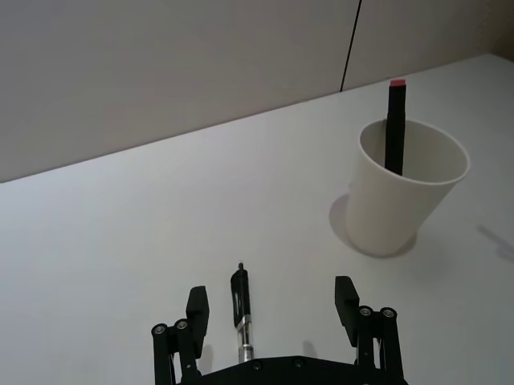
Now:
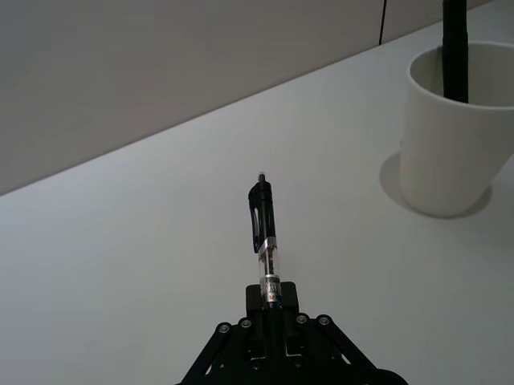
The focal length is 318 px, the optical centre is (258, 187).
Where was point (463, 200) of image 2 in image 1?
[393, 244]
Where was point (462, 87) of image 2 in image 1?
[399, 154]
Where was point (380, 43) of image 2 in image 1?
[341, 90]
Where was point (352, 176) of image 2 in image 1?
[307, 212]
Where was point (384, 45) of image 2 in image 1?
[344, 92]
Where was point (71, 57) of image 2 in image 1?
[53, 71]
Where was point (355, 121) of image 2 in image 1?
[313, 161]
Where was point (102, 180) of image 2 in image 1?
[70, 192]
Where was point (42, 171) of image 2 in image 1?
[5, 175]
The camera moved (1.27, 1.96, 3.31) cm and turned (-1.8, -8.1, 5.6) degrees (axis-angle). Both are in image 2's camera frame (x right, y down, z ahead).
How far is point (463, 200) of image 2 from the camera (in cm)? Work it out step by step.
Same point in image 1: (393, 244)
Lens distortion: small
Without the rotation = (393, 244) rotated by (1.8, 8.1, -5.6) degrees = (454, 221)
Parallax in y = 221 - 200 = 21 px
Pixels from centre = 221 - 187 = 34 px
Depth = (focal length * move down - pixels from centre * move ahead) / parallax = (318 * 1.96 - 34 * 3.31) / 21 = (623.28 - 112.54) / 21 = 510.74 / 21 = 24.3 cm
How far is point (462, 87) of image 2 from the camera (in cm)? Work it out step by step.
Same point in image 1: (399, 154)
Lens distortion: small
Without the rotation = (399, 154) rotated by (1.8, 8.1, -5.6) degrees = (453, 124)
Parallax in y = 124 - 87 = 37 px
Pixels from centre = 124 - 187 = -63 px
Depth = (focal length * move down - pixels from centre * move ahead) / parallax = (318 * 1.96 - (-63) * 3.31) / 37 = (623.28 - (-208.53)) / 37 = 831.81 / 37 = 22.5 cm
